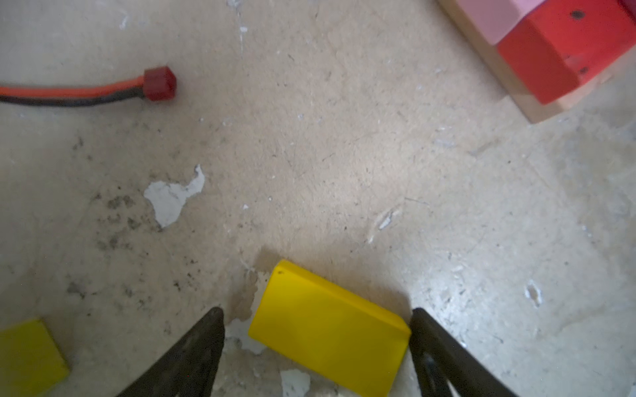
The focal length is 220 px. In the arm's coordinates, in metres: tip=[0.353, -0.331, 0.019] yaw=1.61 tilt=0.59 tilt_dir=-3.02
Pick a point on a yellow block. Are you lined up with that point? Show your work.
Yellow block: pixel (316, 323)
Going straight down, the gripper lands at: (314, 324)
Error right in the image ≈ 0.001 m
Error up in the image ≈ 0.004 m
Image right, in the arm's axes = (cos(yaw), sin(yaw)) = (cos(1.61), sin(1.61)) = (-0.039, 0.999)
Image up, in the arm's axes = (-sin(yaw), cos(yaw)) = (-0.999, -0.039)
Move = error right · image right + error up · image up = 0.001 · (-0.039, 0.999) + 0.004 · (-0.999, -0.039) = (-0.004, 0.001) m
Target = tip + move = (0.353, -0.331) + (-0.004, 0.001) = (0.349, -0.330) m
Length of the move = √((-0.004)² + 0.001²) = 0.004 m
Lined up (within 0.02 m)? 0.004 < 0.02, so yes
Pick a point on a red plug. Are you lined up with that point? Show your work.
Red plug: pixel (160, 80)
Going straight down, the gripper lands at: (314, 324)
Error right in the image ≈ -0.069 m
Error up in the image ≈ 0.102 m
Image right, in the arm's axes = (cos(yaw), sin(yaw)) = (cos(1.61), sin(1.61)) = (-0.039, 0.999)
Image up, in the arm's axes = (-sin(yaw), cos(yaw)) = (-0.999, -0.039)
Move = error right · image right + error up · image up = -0.069 · (-0.039, 0.999) + 0.102 · (-0.999, -0.039) = (-0.099, -0.073) m
Target = tip + move = (0.353, -0.331) + (-0.099, -0.073) = (0.254, -0.404) m
Length of the move = √((-0.099)² + (-0.073)²) = 0.123 m
Lined up (within 0.02 m)? 0.123 ≥ 0.02, so no
